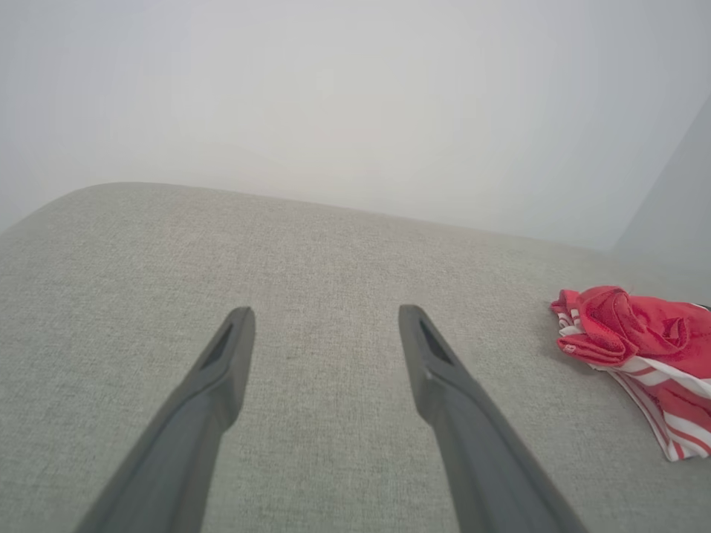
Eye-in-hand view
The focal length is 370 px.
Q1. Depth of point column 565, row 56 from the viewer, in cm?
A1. 60.5 cm

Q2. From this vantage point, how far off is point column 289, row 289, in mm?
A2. 307 mm

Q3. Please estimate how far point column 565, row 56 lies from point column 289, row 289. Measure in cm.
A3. 62.3 cm

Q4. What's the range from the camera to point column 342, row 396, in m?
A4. 0.236 m

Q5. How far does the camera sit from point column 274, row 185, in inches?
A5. 27.2 in

